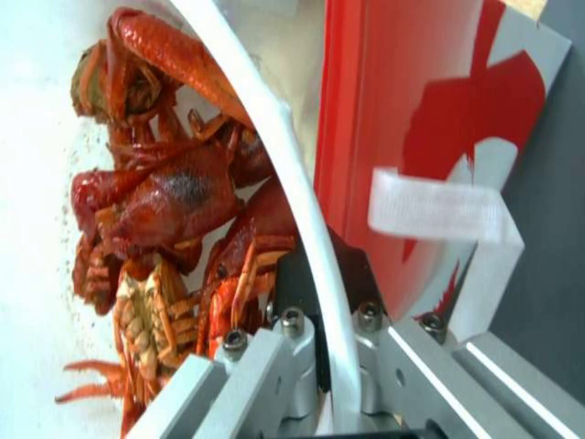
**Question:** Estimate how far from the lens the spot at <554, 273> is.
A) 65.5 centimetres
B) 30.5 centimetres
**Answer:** B

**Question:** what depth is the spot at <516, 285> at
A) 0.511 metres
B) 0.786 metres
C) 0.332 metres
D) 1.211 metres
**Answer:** C

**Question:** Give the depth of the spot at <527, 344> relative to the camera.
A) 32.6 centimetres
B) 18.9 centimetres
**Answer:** A

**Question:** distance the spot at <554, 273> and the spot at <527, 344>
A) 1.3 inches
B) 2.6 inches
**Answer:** B

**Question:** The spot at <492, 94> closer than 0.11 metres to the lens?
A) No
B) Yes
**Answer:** A

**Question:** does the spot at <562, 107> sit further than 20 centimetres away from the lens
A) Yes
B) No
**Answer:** A

